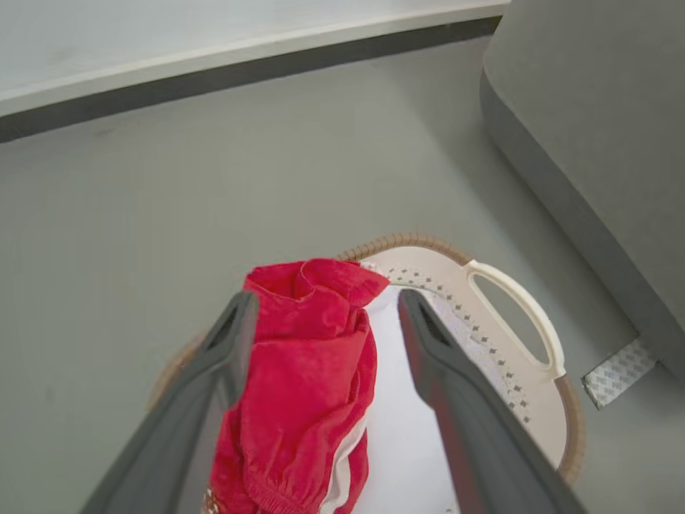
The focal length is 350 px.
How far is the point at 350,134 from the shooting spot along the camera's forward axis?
1.846 feet

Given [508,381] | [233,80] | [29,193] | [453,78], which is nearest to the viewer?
[508,381]

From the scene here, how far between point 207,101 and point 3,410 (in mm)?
486

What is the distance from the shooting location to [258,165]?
0.509m

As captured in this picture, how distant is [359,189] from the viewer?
51.9 centimetres

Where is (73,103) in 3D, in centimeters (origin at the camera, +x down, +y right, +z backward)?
(-21.7, -37.7, -46.1)

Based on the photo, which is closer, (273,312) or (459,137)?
(273,312)

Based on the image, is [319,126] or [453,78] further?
[453,78]

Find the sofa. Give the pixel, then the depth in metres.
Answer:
[648,143], 0.350 metres

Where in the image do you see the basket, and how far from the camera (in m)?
(506, 343), 0.311 m

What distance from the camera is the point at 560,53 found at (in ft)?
1.304

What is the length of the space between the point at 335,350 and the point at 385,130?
0.426 m

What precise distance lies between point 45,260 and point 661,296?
0.714 meters

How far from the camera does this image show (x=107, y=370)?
14.06 inches

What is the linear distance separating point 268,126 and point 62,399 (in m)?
0.449

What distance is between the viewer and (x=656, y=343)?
425 mm

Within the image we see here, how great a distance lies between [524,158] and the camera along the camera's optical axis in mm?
498

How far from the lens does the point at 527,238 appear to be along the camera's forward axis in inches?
20.77

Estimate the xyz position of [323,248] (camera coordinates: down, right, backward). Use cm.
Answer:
(-1.1, -2.6, -46.7)
